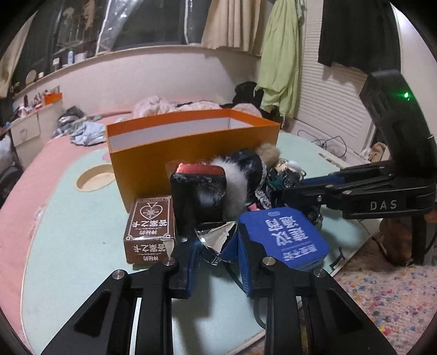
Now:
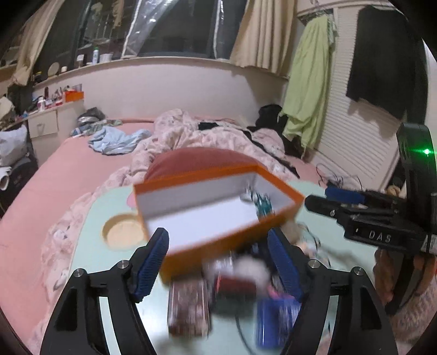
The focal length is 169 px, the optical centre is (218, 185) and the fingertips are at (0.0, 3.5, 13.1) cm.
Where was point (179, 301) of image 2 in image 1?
[139, 216]
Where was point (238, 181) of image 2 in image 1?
[211, 124]
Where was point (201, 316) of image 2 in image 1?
[165, 226]
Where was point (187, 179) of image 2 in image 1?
[157, 120]
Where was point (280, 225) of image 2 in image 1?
[255, 147]
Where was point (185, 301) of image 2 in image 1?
[147, 215]
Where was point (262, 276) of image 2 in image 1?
[235, 175]
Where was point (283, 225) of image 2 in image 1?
[258, 147]
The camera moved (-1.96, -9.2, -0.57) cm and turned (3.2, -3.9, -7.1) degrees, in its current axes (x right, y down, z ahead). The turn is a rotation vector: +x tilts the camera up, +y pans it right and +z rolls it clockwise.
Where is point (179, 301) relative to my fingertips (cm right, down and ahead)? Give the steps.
Same point in image 1: (139, 216)
Lens distortion: too large to triangulate
Depth by eye ≈ 13.7 cm
Right of the camera ≈ -4.0 cm
Down from the camera ≈ 11.7 cm
From the fingertips = (right, down, depth) - fingertips = (-4.0, 11.7, 13.7) - (0.0, 3.5, 13.1) = (-4.0, 8.2, 0.6) cm
Would the fingertips close on that exact spot? no
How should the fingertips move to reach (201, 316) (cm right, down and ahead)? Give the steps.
Same point in image 1: (165, 226)
Lens distortion: too large to triangulate
Depth by eye ≈ 12.6 cm
Right of the camera ≈ -1.6 cm
Down from the camera ≈ 12.7 cm
From the fingertips = (right, down, depth) - fingertips = (-1.6, 12.7, 12.6) - (0.0, 3.5, 13.1) = (-1.6, 9.2, -0.5) cm
Would the fingertips close on that exact spot? no
